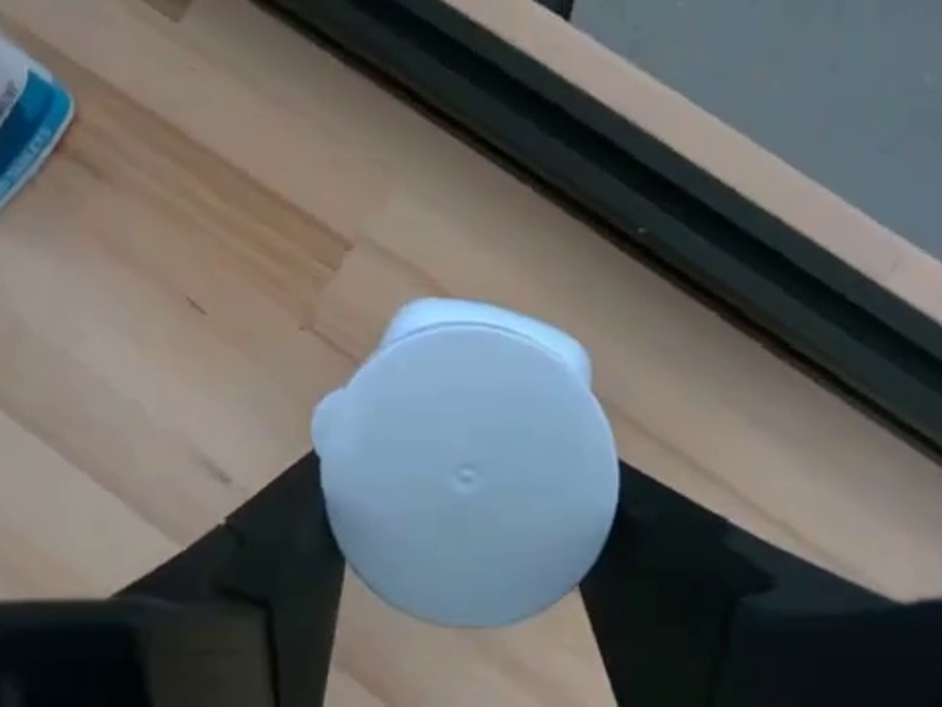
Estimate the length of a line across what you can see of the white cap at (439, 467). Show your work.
True size ≈ 3.8 cm
Edge pixels: (324, 493), (609, 430)
Apparent size = √((609 - 324)² + (493 - 430)²) = 292 px
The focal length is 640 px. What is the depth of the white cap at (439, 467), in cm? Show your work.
Depth = focal length × true size / apparent size = 640 × 3.8 / 292 = 8.3 cm
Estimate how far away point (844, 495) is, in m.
0.157
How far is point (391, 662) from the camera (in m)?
0.166
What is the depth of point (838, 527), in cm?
15.7
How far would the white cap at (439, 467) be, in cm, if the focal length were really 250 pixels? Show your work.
Depth = focal length × true size / apparent size = 250 × 3.8 / 292 = 3.3 cm
